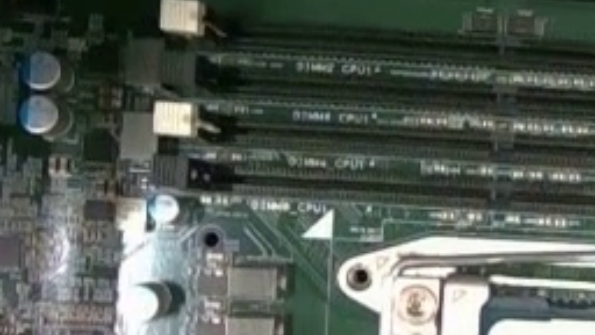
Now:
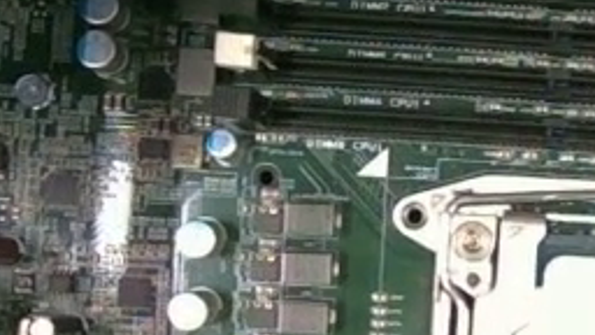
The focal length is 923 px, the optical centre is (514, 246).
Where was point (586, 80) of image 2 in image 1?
[532, 141]
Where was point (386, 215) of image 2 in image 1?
[331, 276]
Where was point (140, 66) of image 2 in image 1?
[85, 128]
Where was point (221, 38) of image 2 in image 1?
[159, 107]
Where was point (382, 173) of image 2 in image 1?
[327, 234]
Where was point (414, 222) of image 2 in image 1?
[359, 283]
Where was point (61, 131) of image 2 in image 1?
[6, 193]
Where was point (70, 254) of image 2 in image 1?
[16, 316]
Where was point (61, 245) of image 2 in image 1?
[7, 307]
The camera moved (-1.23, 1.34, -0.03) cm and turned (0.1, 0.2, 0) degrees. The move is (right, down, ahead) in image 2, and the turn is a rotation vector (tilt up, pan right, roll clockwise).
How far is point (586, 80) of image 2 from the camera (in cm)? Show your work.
Same point in image 1: (532, 141)
Lens distortion: small
With the camera's turn undone = (532, 141) rotated by (-0.1, -0.2, 0) degrees = (529, 143)
Parallax in y = 143 - 80 = 63 px
Pixels from centre = 143 - 246 = -103 px
Depth = (focal length * move down - pixels from centre * move ahead) / parallax = (923 * 1.34 - (-103) * (-0.03)) / 63 = (1236.82 - 3.09) / 63 = 1233.73 / 63 = 19.6 cm
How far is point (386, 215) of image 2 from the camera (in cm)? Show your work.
Same point in image 1: (331, 276)
Lens distortion: small
With the camera's turn undone = (331, 276) rotated by (-0.1, -0.2, 0) degrees = (328, 278)
Parallax in y = 278 - 215 = 63 px
Pixels from centre = 278 - 246 = 32 px
Depth = (focal length * move down - pixels from centre * move ahead) / parallax = (923 * 1.34 - 32 * (-0.03)) / 63 = (1236.82 - (-0.96)) / 63 = 1237.78 / 63 = 19.6 cm
